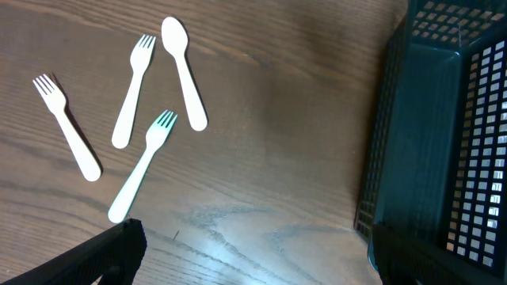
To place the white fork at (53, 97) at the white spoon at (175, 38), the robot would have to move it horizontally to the right in the image.
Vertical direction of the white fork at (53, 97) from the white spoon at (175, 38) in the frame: down
